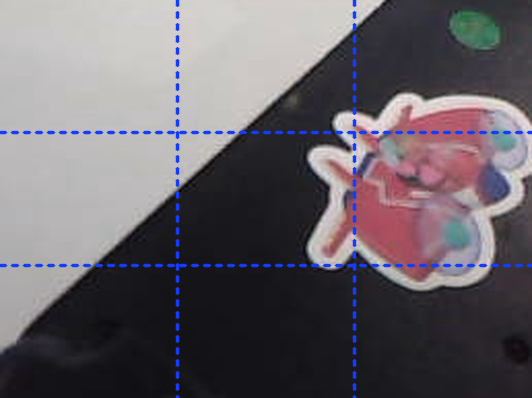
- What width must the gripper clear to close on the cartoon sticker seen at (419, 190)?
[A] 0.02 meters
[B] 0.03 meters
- [B]
